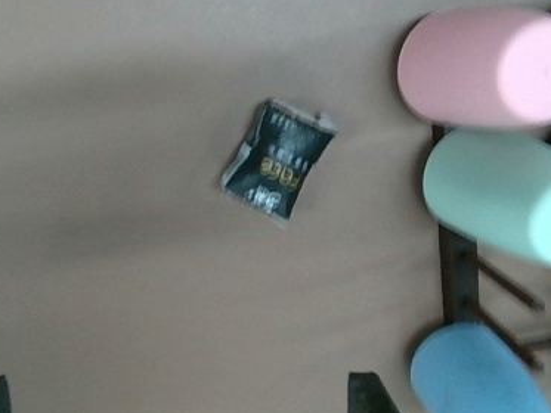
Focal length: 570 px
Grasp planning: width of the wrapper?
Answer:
2.0 inches
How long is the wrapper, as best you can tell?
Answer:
2.9 inches
